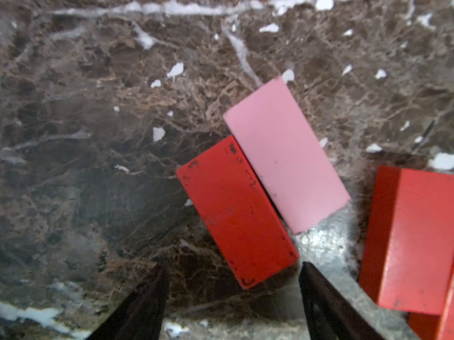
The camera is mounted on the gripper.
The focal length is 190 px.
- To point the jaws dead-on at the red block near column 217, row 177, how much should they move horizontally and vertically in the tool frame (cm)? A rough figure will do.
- Shift 1 centimetre to the left and 5 centimetres up.
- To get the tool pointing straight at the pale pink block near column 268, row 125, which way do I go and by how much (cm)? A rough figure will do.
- Jog 2 centimetres to the right and 7 centimetres up.
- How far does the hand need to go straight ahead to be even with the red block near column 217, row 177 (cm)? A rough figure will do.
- Looks like 1 centimetre.
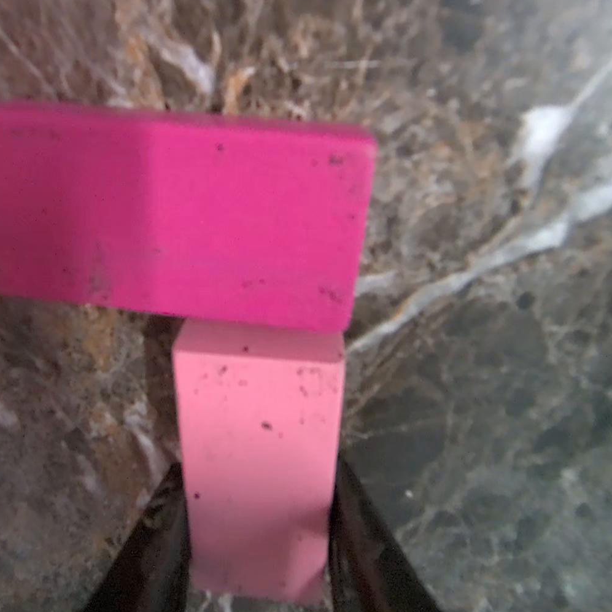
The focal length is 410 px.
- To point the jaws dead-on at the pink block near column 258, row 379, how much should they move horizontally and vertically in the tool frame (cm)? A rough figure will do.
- Shift 0 centimetres to the left and 4 centimetres up.
